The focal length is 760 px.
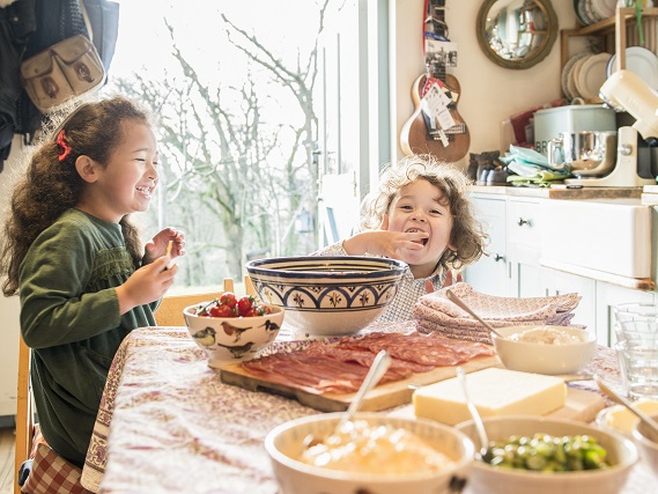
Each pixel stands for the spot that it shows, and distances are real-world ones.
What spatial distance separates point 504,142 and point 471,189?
434 mm

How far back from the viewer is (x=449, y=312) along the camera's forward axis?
1261 millimetres

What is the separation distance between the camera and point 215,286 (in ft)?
18.2

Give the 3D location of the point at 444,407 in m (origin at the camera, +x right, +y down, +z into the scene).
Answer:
(0.11, 0.16, 0.75)

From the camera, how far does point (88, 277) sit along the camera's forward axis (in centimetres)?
154

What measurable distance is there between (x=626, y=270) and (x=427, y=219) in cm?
86

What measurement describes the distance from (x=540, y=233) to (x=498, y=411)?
2.39 metres

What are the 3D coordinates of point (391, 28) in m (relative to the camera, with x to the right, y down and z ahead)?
(0.31, -1.08, 3.78)

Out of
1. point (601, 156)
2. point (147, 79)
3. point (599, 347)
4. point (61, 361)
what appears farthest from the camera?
point (147, 79)

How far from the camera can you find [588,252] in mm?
2635

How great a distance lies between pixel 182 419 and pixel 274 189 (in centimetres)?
467

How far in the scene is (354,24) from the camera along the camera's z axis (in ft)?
13.4

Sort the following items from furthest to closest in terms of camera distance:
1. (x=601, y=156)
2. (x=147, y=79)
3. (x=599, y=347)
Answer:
1. (x=147, y=79)
2. (x=601, y=156)
3. (x=599, y=347)

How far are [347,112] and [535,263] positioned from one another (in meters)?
1.68

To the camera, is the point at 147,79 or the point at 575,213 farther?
the point at 147,79

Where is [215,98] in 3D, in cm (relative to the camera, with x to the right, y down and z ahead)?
(-77, -101, 520)

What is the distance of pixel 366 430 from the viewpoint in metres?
0.60

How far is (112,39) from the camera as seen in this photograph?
3358 mm

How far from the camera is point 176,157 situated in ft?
17.1

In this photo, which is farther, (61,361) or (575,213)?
(575,213)

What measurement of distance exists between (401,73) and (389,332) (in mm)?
2658

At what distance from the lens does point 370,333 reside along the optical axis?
48.7 inches

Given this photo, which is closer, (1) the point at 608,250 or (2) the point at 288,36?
(1) the point at 608,250
